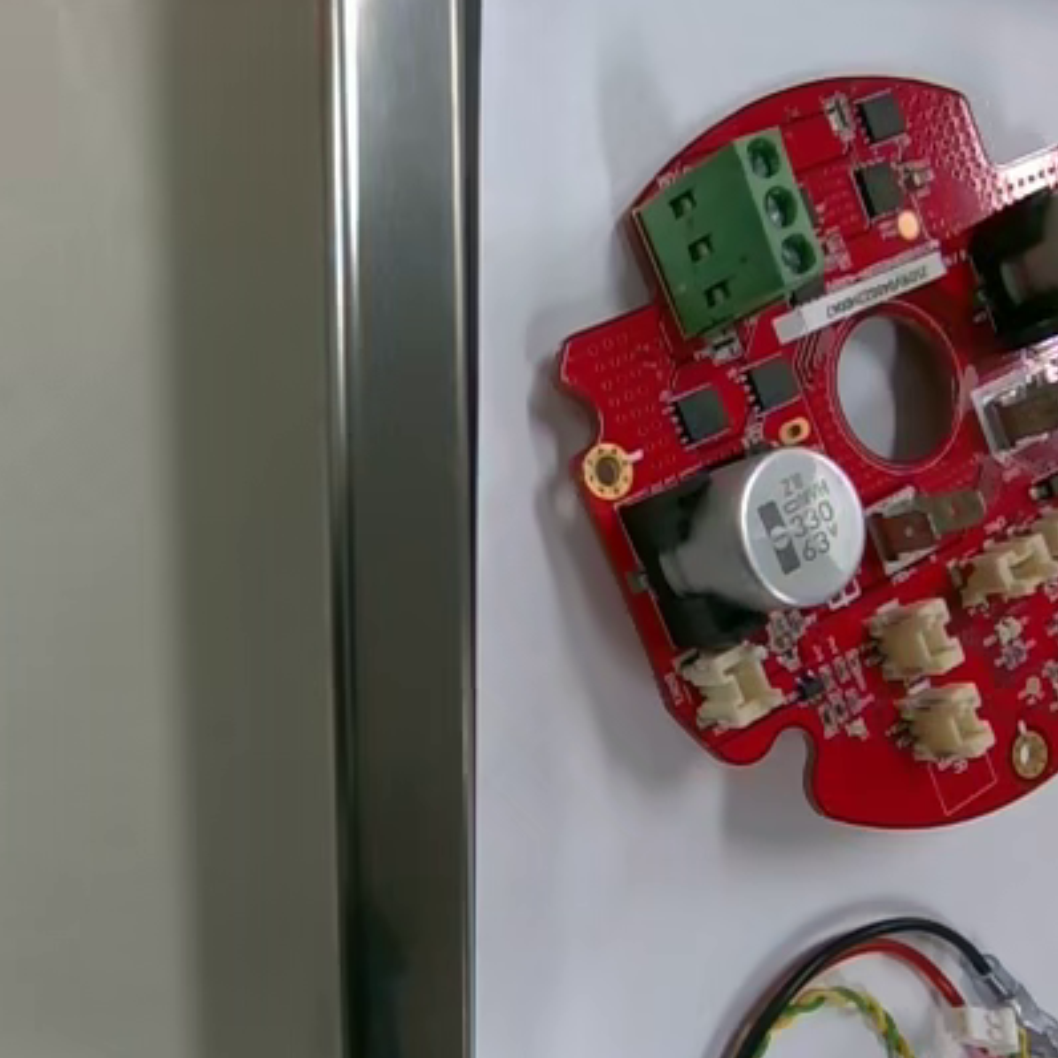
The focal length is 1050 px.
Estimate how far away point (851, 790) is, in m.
0.14
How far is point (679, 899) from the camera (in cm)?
13.3
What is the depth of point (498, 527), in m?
0.12
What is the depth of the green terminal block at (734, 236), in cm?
11.7
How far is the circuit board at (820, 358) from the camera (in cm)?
13.0
